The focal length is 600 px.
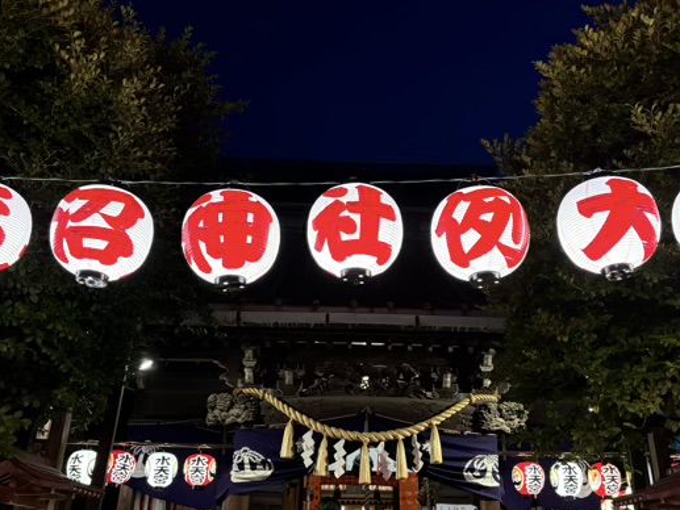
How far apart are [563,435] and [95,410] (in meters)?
6.21

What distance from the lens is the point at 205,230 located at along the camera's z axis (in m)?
6.06

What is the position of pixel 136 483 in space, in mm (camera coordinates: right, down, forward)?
(-3972, 4445, 11999)

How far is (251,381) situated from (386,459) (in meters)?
2.71

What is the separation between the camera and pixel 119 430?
38.8ft

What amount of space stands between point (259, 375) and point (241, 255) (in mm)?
5515

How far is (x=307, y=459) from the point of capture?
10386 mm

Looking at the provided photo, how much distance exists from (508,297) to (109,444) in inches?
288

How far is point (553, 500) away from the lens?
1178 cm

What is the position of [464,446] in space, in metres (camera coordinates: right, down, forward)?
(2.28, 3.48, 11.05)

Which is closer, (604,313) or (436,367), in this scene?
(604,313)

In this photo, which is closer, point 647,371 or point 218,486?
point 647,371

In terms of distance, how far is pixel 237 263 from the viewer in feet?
19.6

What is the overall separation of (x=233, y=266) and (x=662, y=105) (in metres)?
5.44

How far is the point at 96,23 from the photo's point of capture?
8431mm

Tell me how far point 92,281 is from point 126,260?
0.37m

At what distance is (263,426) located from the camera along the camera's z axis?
11090mm

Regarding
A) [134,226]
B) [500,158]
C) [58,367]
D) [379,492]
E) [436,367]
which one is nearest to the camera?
[134,226]

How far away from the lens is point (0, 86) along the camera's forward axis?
7068mm

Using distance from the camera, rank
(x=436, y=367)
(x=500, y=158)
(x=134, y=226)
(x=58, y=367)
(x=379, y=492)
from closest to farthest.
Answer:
(x=134, y=226)
(x=58, y=367)
(x=500, y=158)
(x=436, y=367)
(x=379, y=492)

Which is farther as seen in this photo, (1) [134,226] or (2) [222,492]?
(2) [222,492]

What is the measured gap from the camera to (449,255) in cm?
597

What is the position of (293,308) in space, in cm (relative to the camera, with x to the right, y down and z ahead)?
(-78, 90, 1028)
